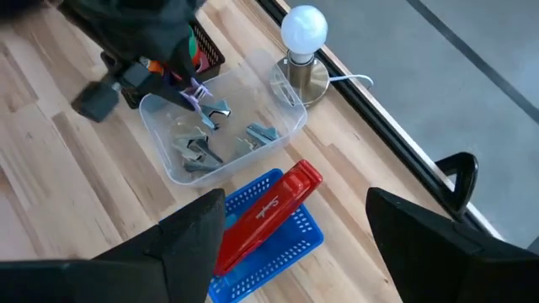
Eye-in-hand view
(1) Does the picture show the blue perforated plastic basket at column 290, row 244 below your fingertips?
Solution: yes
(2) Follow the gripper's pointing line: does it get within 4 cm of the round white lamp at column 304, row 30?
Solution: no
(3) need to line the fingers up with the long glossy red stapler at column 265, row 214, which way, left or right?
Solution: left
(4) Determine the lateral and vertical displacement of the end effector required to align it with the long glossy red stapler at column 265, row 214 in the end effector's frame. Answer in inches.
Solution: left: 0.9 in, down: 4.6 in
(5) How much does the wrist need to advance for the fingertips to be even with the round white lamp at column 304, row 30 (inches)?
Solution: about 10.5 in
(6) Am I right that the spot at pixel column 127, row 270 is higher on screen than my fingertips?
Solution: no
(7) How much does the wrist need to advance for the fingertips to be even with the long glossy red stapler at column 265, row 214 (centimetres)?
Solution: about 16.4 cm
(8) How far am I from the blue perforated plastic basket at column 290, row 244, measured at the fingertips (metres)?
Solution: about 0.303 m
